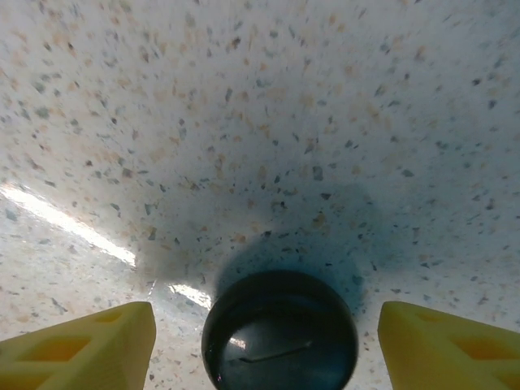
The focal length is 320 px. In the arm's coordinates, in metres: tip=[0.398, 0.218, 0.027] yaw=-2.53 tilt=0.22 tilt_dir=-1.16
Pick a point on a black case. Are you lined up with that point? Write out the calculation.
Black case: at (280, 333)
Going straight down, the gripper lands at: (265, 316)
Offset right in the image: about 0.004 m
Offset up in the image: about -0.005 m
Image right, in the arm's axes = (cos(yaw), sin(yaw)) = (cos(-2.53), sin(-2.53)) = (-0.819, -0.574)
Image up, in the arm's axes = (-sin(yaw), cos(yaw)) = (0.574, -0.819)
Move = offset right * image right + offset up * image up = 0.004 * (-0.819, -0.574) + (-0.005) * (0.574, -0.819) = (-0.006, 0.002) m
Goal = tip + move = (0.398, 0.218) + (-0.006, 0.002) = (0.392, 0.220) m
Length of the move = sqrt((-0.006)^2 + 0.002^2) = 0.006 m
Lined up (within 0.02 m)? 0.006 < 0.02, so yes
